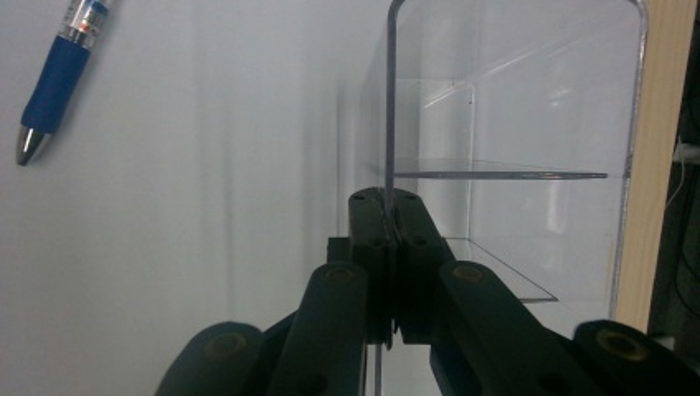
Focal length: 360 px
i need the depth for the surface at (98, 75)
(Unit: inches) around 6.2 inches
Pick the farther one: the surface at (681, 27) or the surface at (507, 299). the surface at (681, 27)
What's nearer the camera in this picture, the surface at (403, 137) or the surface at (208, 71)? the surface at (208, 71)
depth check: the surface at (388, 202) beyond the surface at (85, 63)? no
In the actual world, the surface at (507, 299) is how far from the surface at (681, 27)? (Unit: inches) around 15.2 inches
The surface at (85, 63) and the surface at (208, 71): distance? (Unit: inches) around 2.0 inches
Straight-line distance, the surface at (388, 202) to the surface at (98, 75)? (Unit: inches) around 5.8 inches
